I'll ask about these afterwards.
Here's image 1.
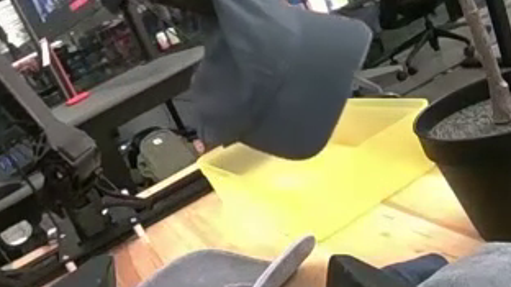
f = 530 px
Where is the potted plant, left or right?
right

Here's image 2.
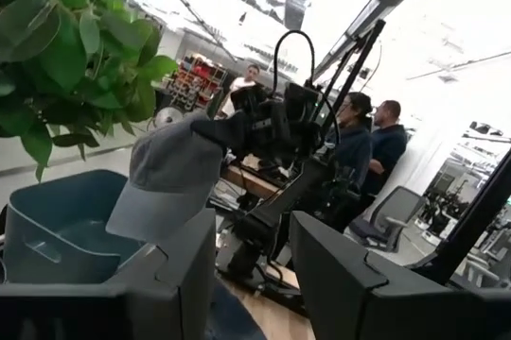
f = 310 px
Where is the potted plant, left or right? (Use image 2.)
left

